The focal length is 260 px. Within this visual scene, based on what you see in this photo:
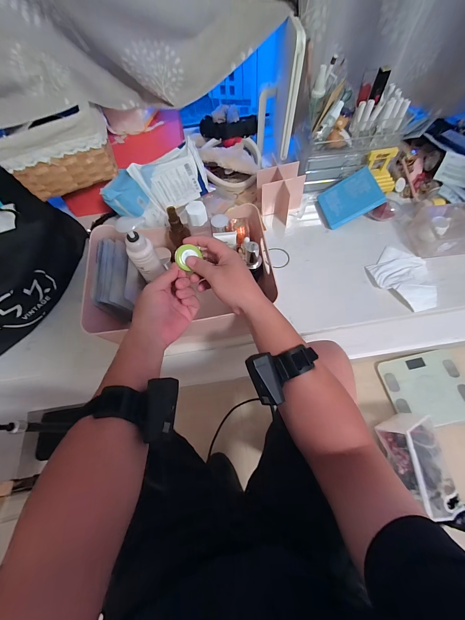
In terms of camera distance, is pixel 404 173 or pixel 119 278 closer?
pixel 119 278

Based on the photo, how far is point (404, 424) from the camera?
935 mm

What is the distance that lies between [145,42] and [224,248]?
1.543 ft

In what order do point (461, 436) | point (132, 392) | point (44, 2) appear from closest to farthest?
point (132, 392), point (44, 2), point (461, 436)

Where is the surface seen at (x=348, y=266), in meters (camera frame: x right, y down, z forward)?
(0.276, -0.104, 0.618)

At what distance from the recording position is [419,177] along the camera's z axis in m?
0.69

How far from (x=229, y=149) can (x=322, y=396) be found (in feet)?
2.05

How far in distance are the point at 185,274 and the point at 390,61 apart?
2.239ft

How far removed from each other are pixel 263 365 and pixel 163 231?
396mm

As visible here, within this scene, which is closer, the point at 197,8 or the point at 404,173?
the point at 197,8

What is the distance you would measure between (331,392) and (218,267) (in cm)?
23.2

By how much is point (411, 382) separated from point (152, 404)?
1097mm

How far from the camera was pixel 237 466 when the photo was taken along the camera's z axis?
925mm

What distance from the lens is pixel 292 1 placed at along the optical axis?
1.728 ft

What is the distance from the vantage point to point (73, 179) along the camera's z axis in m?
0.56

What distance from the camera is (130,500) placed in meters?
0.27

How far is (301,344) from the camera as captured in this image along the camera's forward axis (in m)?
0.37

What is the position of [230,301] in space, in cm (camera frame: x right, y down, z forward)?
(-0.2, -1.3, 37.8)

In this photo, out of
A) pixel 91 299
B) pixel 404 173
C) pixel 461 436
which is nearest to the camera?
pixel 91 299

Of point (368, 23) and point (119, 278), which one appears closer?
point (119, 278)

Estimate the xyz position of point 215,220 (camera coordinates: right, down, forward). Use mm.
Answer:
(-33, -178, 517)

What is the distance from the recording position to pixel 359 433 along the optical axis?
32.9cm

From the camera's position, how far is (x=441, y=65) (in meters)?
0.69
